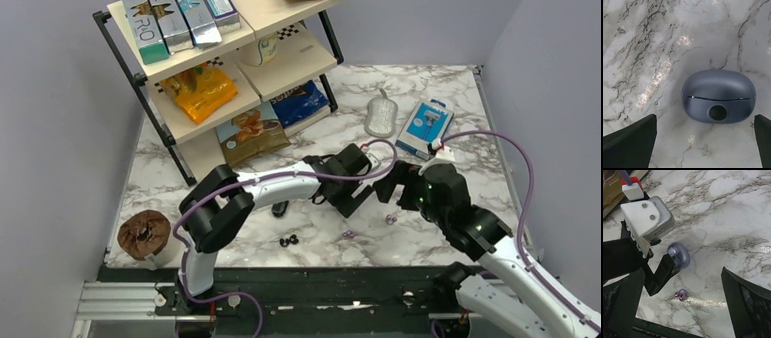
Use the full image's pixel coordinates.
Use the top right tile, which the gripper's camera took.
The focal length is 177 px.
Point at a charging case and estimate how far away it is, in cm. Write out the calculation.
Position in the image: (717, 95)
Edges: (682, 94), (756, 98)
Size in the image = √((756 - 682)² + (98 - 94)²) = 74 px
Real size ≈ 6.0 cm
Distance = focal length · real size / size in the image = 177 · 6.0 / 74 = 14.4 cm
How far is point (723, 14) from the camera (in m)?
0.143
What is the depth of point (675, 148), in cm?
19.0
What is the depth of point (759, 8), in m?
0.141
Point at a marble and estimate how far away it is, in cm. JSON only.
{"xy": [622, 40], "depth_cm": 15.1}
